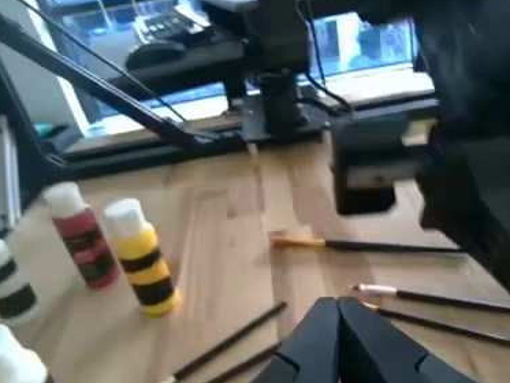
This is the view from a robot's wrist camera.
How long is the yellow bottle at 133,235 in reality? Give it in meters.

close to 0.104m

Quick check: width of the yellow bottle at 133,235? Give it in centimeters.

That'd be about 3.1cm.

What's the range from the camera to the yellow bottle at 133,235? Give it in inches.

Maybe 13.3in.

